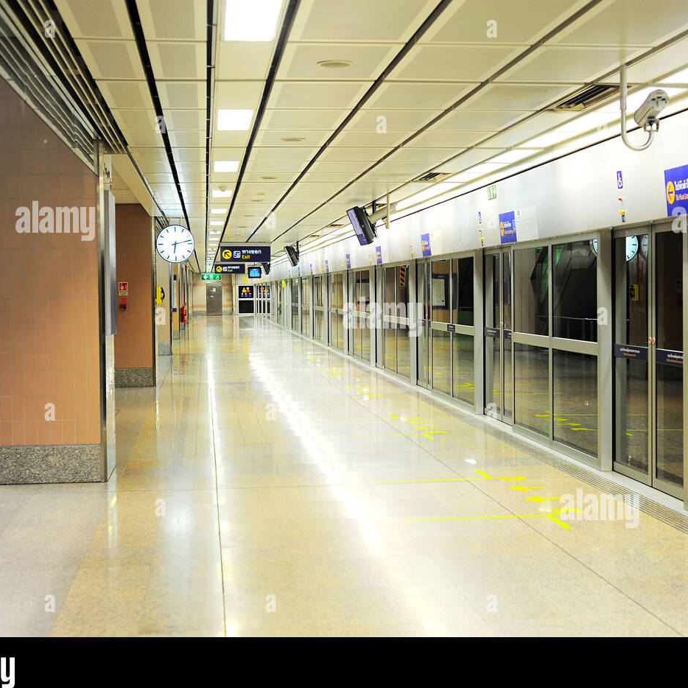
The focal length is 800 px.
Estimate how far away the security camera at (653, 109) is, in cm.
537.5
